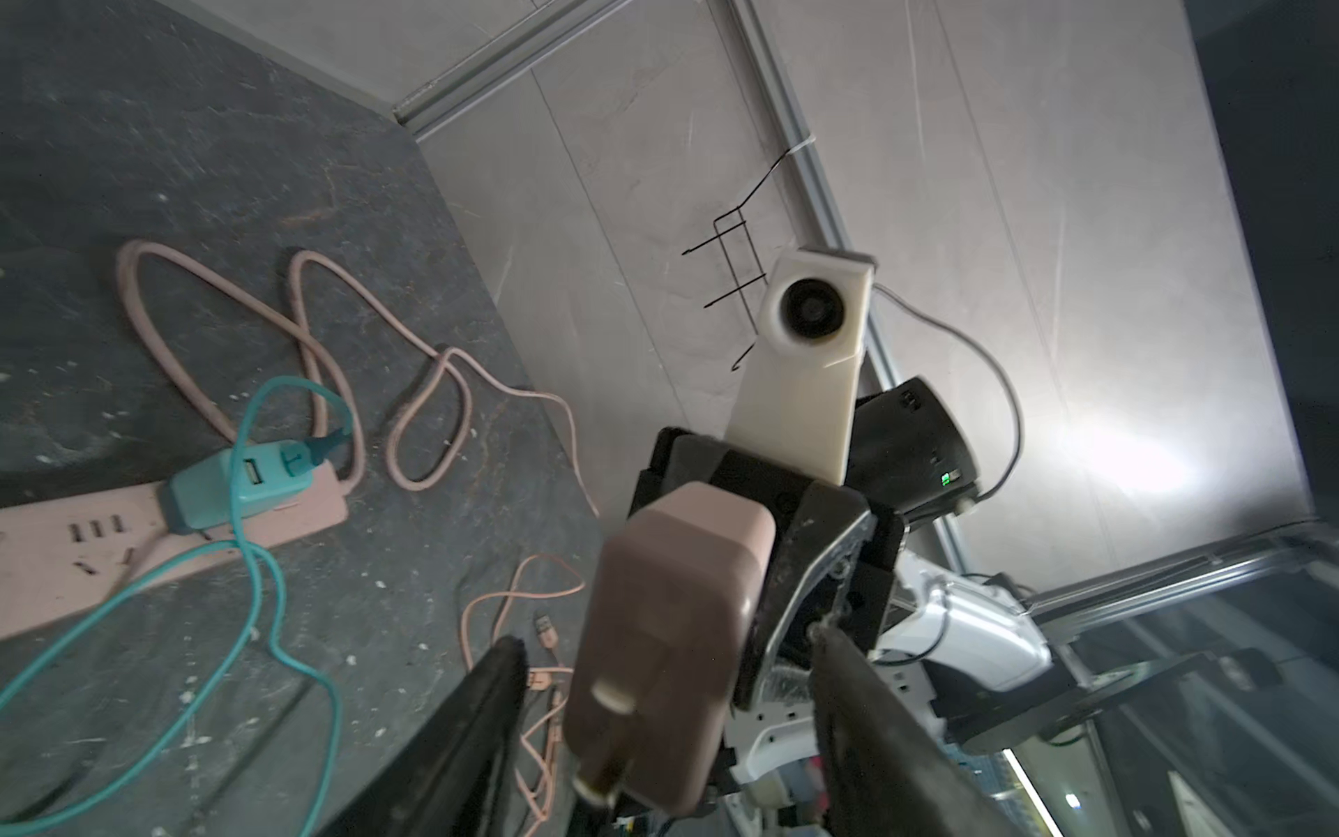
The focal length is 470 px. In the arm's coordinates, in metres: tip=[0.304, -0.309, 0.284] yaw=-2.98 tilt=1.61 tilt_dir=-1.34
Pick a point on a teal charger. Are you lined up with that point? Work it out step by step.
Teal charger: pixel (248, 486)
Going straight down, the gripper lands: below the image
Gap right in the image ≈ -0.065 m
Gap up in the image ≈ 0.119 m
Image right, in the arm's axes = (cos(yaw), sin(yaw)) = (cos(-2.98), sin(-2.98)) = (-0.987, -0.161)
Image up, in the arm's axes = (-sin(yaw), cos(yaw)) = (0.161, -0.987)
Move = gap right · image right + gap up · image up = -0.065 · (-0.987, -0.161) + 0.119 · (0.161, -0.987) = (0.083, -0.107) m
Goal = tip + move = (0.304, -0.309) + (0.083, -0.107) = (0.387, -0.416) m
Distance to move = √(0.083² + (-0.107)²) = 0.135 m
Lined up (within 0.02 m)? 0.135 ≥ 0.02, so no
